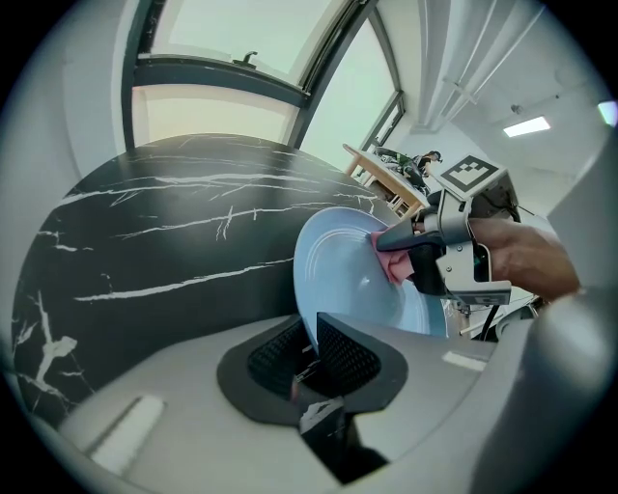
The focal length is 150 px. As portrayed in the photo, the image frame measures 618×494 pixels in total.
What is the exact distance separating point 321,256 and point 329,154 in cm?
166.8

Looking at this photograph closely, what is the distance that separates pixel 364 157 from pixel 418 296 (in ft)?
3.391

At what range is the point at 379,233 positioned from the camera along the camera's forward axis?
0.680ft

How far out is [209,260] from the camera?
0.396 ft

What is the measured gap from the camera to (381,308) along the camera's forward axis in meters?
0.159

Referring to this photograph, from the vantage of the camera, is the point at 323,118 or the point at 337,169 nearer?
the point at 337,169

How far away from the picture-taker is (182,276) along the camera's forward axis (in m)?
0.101

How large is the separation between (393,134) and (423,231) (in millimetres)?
3566

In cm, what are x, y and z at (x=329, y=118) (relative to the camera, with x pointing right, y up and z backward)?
(18.3, 104.3, -99.5)

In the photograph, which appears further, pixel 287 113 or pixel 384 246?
pixel 287 113

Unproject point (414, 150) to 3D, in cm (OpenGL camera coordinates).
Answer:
(253.4, 219.6, -264.8)

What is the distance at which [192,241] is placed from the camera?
4.84 inches

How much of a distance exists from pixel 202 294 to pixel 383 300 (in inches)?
7.78

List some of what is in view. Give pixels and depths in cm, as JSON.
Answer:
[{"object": "cloth", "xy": [394, 262], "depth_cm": 18.9}]

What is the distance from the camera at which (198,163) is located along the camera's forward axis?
0.199m

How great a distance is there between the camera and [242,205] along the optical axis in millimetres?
180

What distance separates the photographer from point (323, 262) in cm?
15.7

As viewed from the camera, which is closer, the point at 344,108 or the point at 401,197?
the point at 401,197
